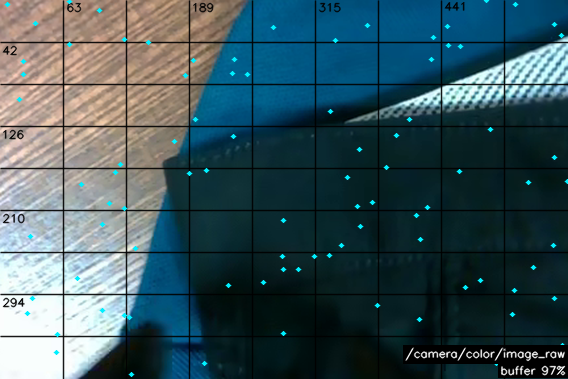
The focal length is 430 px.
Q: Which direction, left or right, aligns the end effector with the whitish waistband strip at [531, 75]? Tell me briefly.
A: Hmm, right.
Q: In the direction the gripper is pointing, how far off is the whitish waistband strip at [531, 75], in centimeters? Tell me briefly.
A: Still 2.9 cm.
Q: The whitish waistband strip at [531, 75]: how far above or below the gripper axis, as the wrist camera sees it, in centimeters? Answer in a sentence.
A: I'd say 5.3 cm up.
